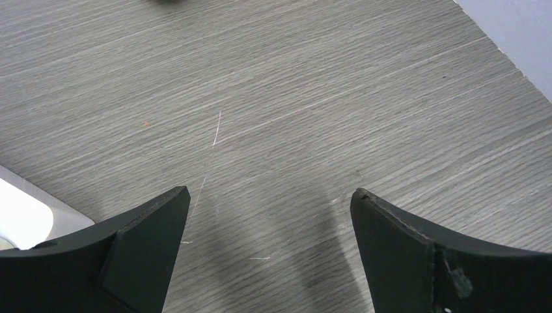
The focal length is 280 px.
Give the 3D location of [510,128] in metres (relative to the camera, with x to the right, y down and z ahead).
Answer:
(0.172, -0.023, 0.201)

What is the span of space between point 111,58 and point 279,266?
0.212 meters

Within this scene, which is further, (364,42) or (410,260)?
(364,42)

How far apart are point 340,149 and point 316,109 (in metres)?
0.035

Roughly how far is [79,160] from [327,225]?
0.178 metres

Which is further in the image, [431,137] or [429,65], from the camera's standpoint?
[429,65]

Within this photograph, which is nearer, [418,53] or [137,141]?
[137,141]

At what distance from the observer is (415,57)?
0.227 metres

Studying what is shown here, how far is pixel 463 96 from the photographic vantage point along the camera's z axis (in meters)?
0.212

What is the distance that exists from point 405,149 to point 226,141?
5.00 inches

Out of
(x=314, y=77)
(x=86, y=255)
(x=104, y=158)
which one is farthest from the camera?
(x=314, y=77)

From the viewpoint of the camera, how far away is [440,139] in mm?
199

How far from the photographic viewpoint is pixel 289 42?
23.5 cm

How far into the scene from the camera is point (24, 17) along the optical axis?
0.251 m

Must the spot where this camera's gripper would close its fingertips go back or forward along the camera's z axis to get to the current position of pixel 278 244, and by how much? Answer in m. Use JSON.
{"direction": "forward", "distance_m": 0.025}

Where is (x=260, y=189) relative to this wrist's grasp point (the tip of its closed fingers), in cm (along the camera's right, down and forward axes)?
(-0.5, 0.1, 3.8)

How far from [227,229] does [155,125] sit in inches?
3.74

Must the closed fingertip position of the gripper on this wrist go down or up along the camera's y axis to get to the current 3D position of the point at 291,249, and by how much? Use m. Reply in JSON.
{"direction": "down", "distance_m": 0.037}

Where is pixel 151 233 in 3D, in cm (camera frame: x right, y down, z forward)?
(-4.6, 2.8, 10.7)

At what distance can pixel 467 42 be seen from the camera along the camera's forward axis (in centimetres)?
23.2

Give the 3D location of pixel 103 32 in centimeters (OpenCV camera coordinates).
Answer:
(-14.8, -11.1, 24.3)

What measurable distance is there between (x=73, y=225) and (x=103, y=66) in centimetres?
13.8

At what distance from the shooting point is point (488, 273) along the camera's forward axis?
5.4 cm

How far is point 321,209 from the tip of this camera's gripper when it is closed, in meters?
0.050

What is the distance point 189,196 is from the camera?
6.86 inches

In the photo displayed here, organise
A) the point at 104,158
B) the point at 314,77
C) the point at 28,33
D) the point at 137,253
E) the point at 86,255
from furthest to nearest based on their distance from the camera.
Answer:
1. the point at 28,33
2. the point at 314,77
3. the point at 104,158
4. the point at 137,253
5. the point at 86,255

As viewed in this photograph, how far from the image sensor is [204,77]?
8.77 inches
